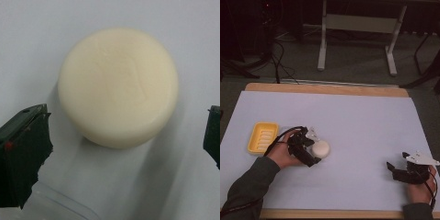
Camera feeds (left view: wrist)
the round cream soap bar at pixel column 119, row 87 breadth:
0.061 metres
